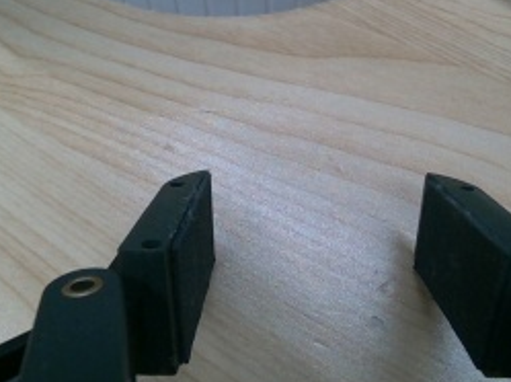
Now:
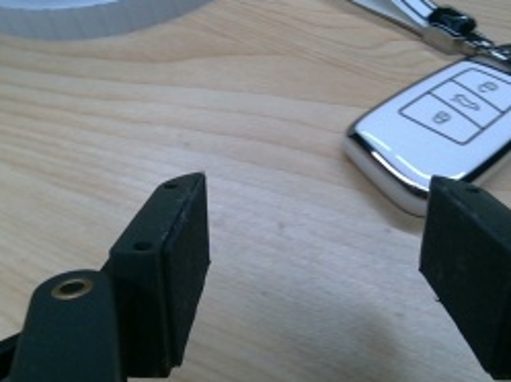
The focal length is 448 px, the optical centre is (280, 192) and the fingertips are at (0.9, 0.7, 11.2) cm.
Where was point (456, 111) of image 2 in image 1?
out of view
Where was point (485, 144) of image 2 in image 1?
out of view
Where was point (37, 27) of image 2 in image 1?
out of view
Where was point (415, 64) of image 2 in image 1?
out of view
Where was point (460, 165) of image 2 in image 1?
out of view
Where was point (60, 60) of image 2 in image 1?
[178, 39]
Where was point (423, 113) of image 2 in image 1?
out of view
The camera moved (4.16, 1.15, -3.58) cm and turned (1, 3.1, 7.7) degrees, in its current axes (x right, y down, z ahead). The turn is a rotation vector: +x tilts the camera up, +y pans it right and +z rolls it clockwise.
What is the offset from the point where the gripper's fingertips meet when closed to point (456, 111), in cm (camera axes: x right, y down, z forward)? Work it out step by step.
Match in image 1: out of view, so can't triangulate
Depth: about 14.1 cm
Right of the camera = (x - centre x) * depth / focal length = (456 - 280) * 14.1 / 448 = 5.5 cm
Down from the camera = (y - centre y) * depth / focal length = (111 - 192) * 14.1 / 448 = -2.5 cm
From the fingertips = (right, down, depth) - fingertips = (5.5, -2.5, 14.1) - (0.9, 0.7, 11.2) = (4.6, -3.2, 2.9) cm
Between the fingers? no
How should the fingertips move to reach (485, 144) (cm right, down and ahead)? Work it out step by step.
Match in image 1: out of view, so can't triangulate
Depth: about 13.4 cm
Right of the camera = (x - centre x) * depth / focal length = (485 - 280) * 13.4 / 448 = 6.1 cm
Down from the camera = (y - centre y) * depth / focal length = (144 - 192) * 13.4 / 448 = -1.4 cm
From the fingertips = (right, down, depth) - fingertips = (6.1, -1.4, 13.4) - (0.9, 0.7, 11.2) = (5.2, -2.1, 2.2) cm
Between the fingers? no
